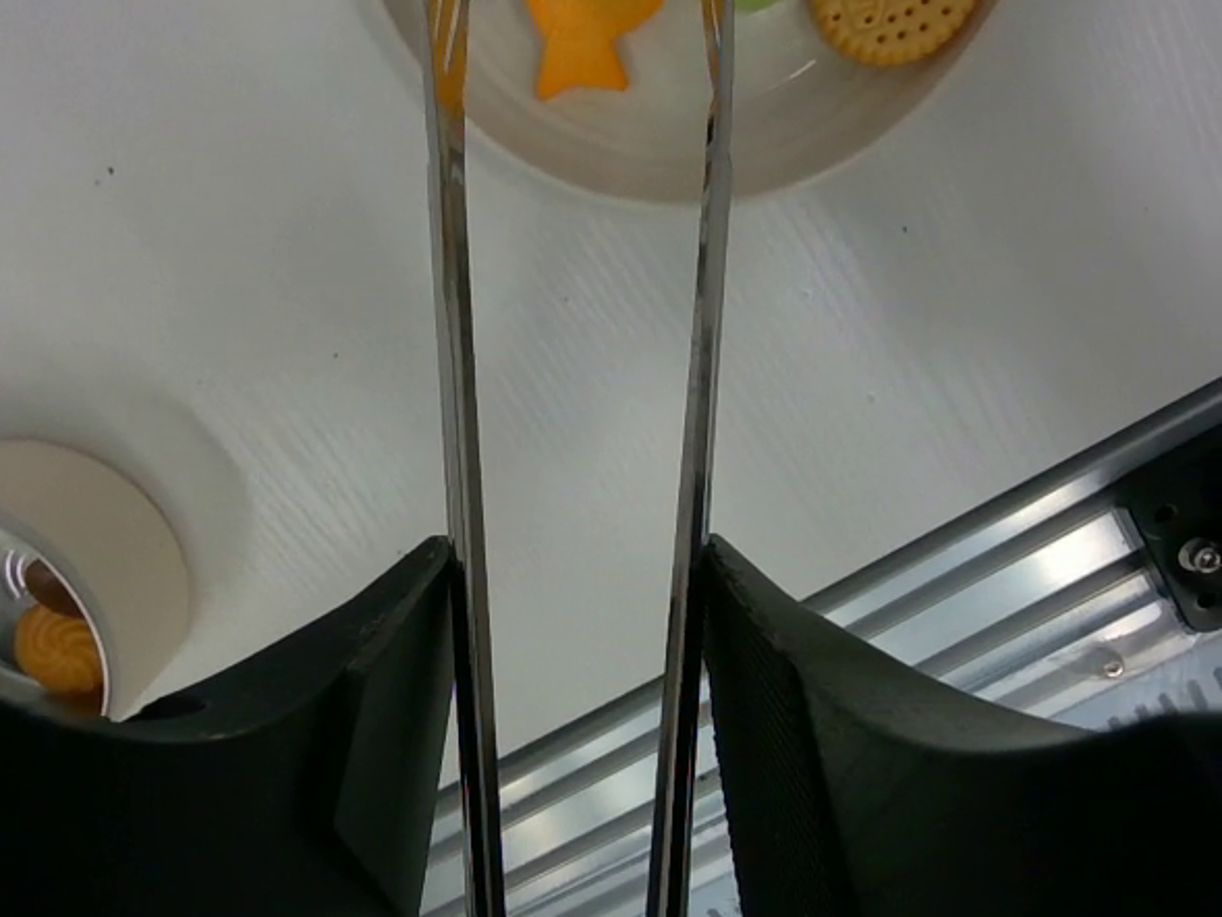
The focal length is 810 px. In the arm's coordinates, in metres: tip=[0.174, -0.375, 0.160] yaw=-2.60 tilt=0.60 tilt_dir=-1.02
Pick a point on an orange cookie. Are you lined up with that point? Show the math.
Orange cookie: pixel (886, 9)
Going straight down, the gripper lands at: (582, 395)
Error right in the image ≈ 0.089 m
Error up in the image ≈ 0.119 m
Image right, in the arm's axes = (cos(yaw), sin(yaw)) = (cos(-2.60), sin(-2.60)) = (-0.857, -0.516)
Image up, in the arm's axes = (-sin(yaw), cos(yaw)) = (0.516, -0.857)
Move = error right × image right + error up × image up = 0.089 × (-0.857, -0.516) + 0.119 × (0.516, -0.857) = (-0.015, -0.148) m
Goal = tip + move = (0.174, -0.375) + (-0.015, -0.148) = (0.159, -0.523) m
Distance to move = √((-0.015)² + (-0.148)²) = 0.149 m
Lined up (within 0.02 m)? 0.149 ≥ 0.02, so no
